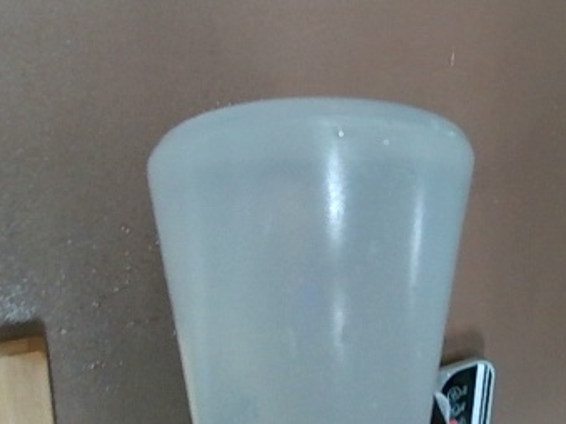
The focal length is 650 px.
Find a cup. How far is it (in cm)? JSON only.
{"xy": [311, 214], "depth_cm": 11.1}
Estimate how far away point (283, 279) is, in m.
0.109
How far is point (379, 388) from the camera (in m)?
0.112
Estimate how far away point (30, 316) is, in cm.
33.4
